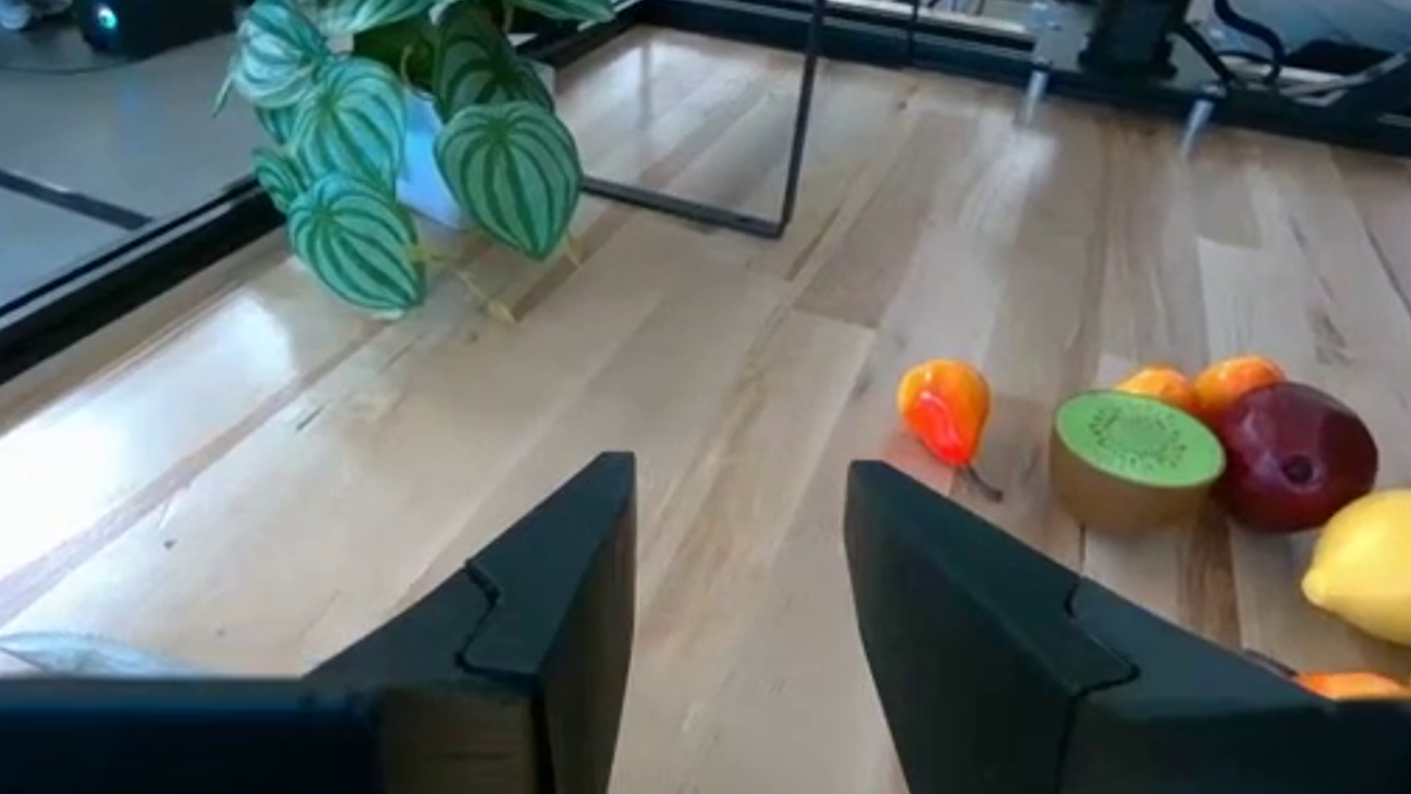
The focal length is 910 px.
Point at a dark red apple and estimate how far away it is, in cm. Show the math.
Pixel: (1303, 455)
Edge pixels: (1295, 385), (1295, 531)
Apparent size = 531 − 385 = 146 px
True size ≈ 4.7 cm
Depth = focal length × true size / apparent size = 910 × 4.7 / 146 = 29.3 cm
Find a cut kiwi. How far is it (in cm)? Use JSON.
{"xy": [1134, 450], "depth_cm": 28.1}
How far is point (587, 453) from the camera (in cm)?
31.3
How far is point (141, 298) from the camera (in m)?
0.371
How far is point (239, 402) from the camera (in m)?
0.323
